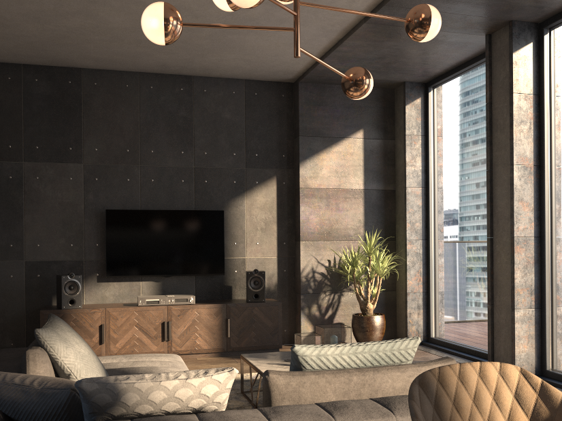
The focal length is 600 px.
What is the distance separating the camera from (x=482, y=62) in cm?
598

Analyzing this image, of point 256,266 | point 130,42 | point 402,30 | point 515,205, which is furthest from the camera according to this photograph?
point 256,266

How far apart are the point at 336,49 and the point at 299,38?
9.74 feet

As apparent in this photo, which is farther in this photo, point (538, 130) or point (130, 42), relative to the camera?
point (130, 42)

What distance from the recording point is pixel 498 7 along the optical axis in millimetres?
4811

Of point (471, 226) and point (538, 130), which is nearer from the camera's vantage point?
point (538, 130)

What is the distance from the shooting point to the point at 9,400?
2049mm

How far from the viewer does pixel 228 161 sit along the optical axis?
685 centimetres

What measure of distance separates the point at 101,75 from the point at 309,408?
5409 mm

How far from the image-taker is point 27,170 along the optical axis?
6.28 meters

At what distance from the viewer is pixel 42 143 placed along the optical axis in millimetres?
6337

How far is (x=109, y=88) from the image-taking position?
21.5ft

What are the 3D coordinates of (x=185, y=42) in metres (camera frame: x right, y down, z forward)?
(-0.89, -1.56, 5.73)

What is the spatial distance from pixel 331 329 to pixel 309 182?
9.95 ft

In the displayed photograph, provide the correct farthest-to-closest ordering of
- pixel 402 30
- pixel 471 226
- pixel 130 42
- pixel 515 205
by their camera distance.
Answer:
pixel 471 226 → pixel 130 42 → pixel 402 30 → pixel 515 205

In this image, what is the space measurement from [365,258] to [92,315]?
9.84ft

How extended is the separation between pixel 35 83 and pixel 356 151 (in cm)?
357

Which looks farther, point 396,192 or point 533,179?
point 396,192

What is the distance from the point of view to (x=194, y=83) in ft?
22.3

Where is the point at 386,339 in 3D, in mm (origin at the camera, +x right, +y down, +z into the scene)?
(1247, 1525, 7030)

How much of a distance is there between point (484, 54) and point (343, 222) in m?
2.32

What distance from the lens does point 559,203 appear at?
16.0 feet

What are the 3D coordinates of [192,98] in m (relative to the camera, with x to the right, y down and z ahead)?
(-0.99, -1.24, 6.79)
